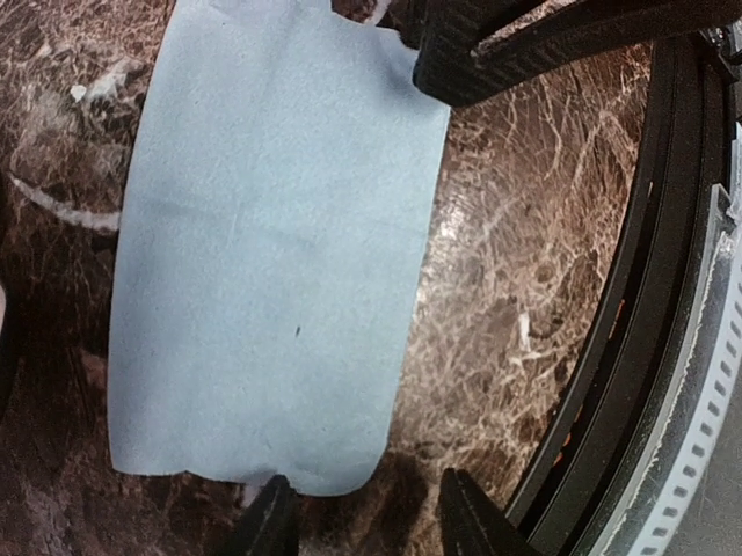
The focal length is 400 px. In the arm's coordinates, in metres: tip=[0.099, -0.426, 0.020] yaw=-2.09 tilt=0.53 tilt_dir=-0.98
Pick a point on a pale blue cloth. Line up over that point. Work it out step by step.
Pale blue cloth: pixel (286, 161)
Where the gripper would land: (363, 478)
Error right in the picture: about -0.020 m
Error up in the picture: about 0.085 m
Picture right, in the arm's axes = (cos(yaw), sin(yaw)) = (cos(-2.09), sin(-2.09)) = (-0.496, -0.868)
Picture up, in the arm's axes = (-sin(yaw), cos(yaw)) = (0.868, -0.496)
Move = error right * picture right + error up * picture up = -0.020 * (-0.496, -0.868) + 0.085 * (0.868, -0.496) = (0.084, -0.025) m
New position = tip + move = (0.099, -0.426) + (0.084, -0.025) = (0.183, -0.451) m
Distance to move = sqrt(0.084^2 + (-0.025)^2) = 0.088 m
Lined up before the move (within 0.02 m)? 0.088 >= 0.02, so no
